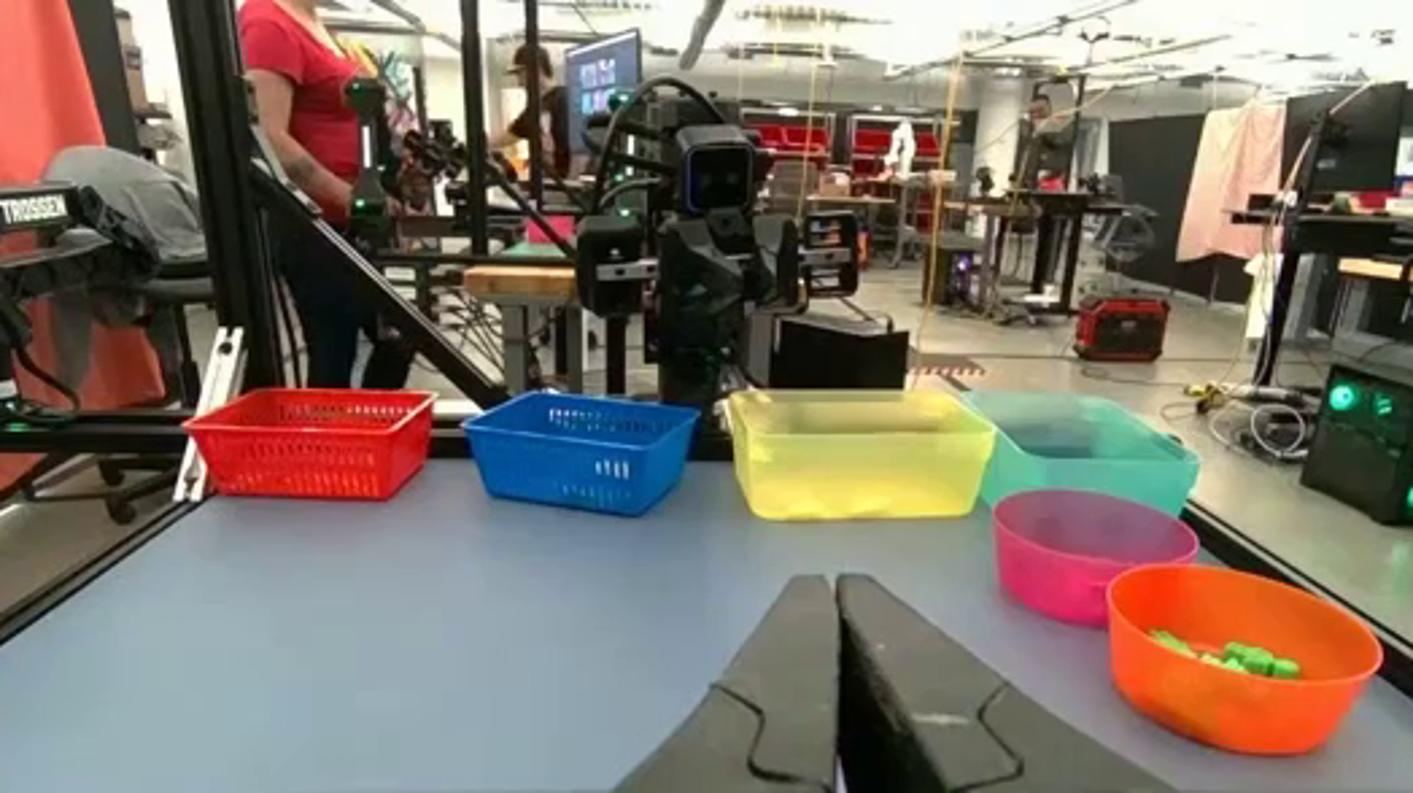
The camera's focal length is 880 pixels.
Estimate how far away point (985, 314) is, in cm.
587.6
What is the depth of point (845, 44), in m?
4.865
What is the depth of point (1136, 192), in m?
5.138
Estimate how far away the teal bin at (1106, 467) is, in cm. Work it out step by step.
Physical size ~ 13.4 cm
Opposite edges: (996, 448), (1196, 457)
Size in pixels = sqrt((1196 - 996)**2 + (457 - 448)**2) = 200 px
Depth = focal length * physical size / size in pixels = 880 * 13.4 / 200 = 59.0 cm
